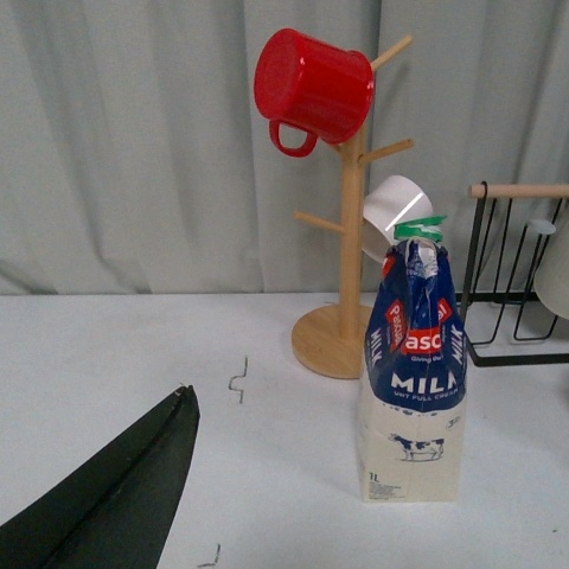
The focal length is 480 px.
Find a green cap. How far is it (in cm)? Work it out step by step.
Pixel: (426, 228)
Endpoints: (395, 228), (440, 228)
Size in pixels = 440 − 395 = 45 px
Physical size ≈ 2.8 cm
Depth = focal length × physical size ÷ size in pixels = 480 × 2.8 ÷ 45 = 29.9 cm
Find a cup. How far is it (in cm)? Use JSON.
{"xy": [312, 85], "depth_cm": 33.9}
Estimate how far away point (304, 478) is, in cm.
38.2
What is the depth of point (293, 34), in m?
0.336
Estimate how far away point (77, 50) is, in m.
0.438
